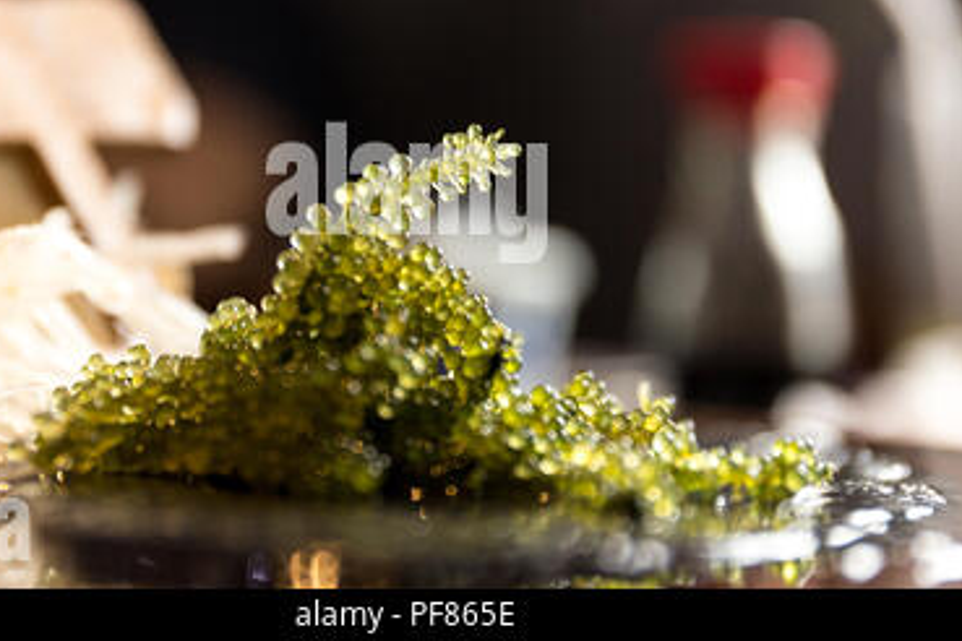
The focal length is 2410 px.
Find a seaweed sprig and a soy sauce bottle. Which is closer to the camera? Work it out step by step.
Seaweed sprig: pixel (392, 384), depth ≈ 42.0 cm
Soy sauce bottle: pixel (746, 217), depth ≈ 70.9 cm
Compare the depths: 42.0 < 70.9
Closer to the camera: seaweed sprig
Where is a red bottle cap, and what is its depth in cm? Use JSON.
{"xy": [752, 63], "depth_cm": 73.1}
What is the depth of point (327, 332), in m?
0.426
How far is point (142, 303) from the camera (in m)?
0.483
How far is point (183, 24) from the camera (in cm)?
98.9
